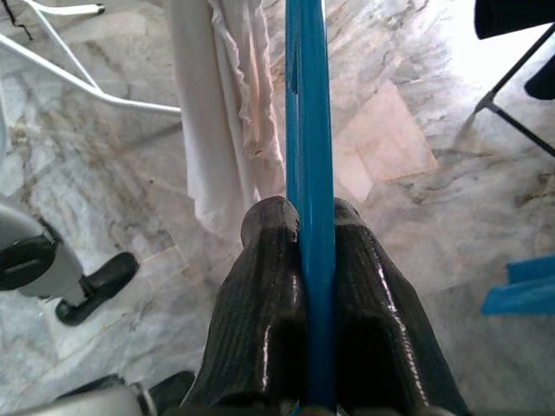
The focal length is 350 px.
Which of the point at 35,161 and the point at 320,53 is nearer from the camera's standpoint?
the point at 320,53

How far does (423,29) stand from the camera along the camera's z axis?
44.92 inches

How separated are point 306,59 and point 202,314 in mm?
723

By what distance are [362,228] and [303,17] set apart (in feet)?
0.17

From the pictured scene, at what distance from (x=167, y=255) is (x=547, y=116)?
3.672ft

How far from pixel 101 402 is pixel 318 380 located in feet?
1.14

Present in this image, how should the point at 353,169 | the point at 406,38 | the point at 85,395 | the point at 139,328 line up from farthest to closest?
1. the point at 406,38
2. the point at 353,169
3. the point at 139,328
4. the point at 85,395

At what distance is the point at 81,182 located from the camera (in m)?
0.85

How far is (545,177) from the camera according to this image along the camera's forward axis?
93.4 cm

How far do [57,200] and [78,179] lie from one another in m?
0.07

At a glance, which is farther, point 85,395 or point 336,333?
point 85,395

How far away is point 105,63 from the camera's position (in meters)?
1.00

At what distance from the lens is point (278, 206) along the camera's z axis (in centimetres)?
8.2

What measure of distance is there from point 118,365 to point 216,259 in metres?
0.28

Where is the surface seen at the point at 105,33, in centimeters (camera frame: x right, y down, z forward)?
(-51.7, -52.5, 104.4)

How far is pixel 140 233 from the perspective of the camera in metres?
0.80

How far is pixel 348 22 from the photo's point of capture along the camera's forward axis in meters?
1.13

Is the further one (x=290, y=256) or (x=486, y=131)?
(x=486, y=131)

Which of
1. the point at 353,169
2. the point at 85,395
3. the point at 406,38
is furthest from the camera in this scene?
the point at 406,38

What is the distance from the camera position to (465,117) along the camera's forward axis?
3.289 ft

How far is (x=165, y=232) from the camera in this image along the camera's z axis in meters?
0.81

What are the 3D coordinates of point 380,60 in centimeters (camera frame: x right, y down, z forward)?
(31.4, -45.4, 107.0)

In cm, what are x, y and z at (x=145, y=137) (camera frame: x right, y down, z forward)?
(-34.3, -18.3, 90.6)
